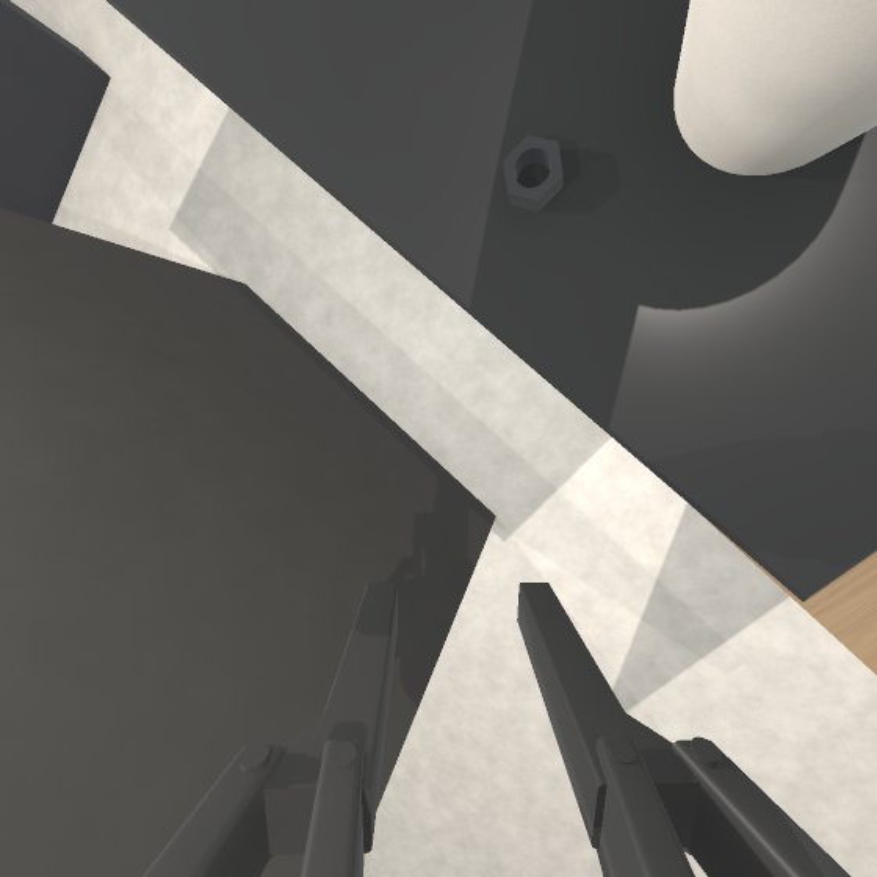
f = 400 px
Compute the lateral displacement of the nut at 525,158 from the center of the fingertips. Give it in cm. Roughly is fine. Right: 3 centimetres.
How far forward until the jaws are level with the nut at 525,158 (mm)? 49 millimetres.
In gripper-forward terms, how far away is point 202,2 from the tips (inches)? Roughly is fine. 4 inches.
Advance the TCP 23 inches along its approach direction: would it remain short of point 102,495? Nope.
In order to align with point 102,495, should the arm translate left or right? Left.
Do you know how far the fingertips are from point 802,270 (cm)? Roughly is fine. 16 centimetres.
